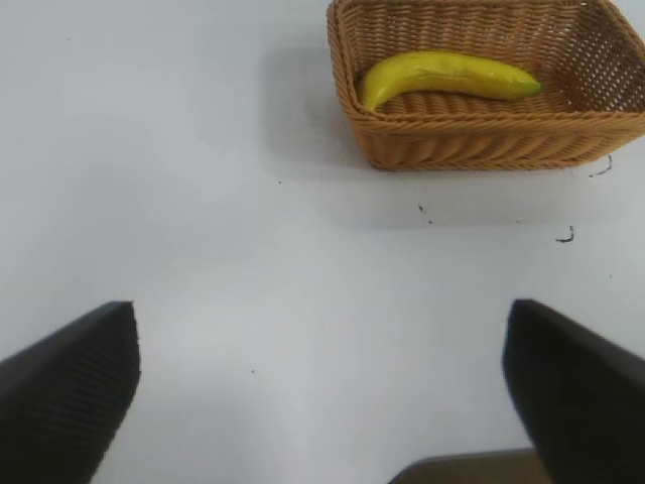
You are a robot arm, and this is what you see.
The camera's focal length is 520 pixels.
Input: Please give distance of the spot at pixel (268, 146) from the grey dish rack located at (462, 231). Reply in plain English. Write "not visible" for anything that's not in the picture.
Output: not visible
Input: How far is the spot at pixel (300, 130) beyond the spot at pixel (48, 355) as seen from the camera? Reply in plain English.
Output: The additional distance from the camera to the spot at pixel (300, 130), beyond the spot at pixel (48, 355), is 36.6 cm.
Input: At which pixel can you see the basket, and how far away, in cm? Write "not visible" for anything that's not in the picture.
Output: (473, 140), 38.1 cm
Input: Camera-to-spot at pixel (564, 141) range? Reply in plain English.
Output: The camera sees the spot at pixel (564, 141) at a depth of 39.4 cm.
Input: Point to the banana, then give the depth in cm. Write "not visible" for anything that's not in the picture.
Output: (444, 77), 45.7 cm
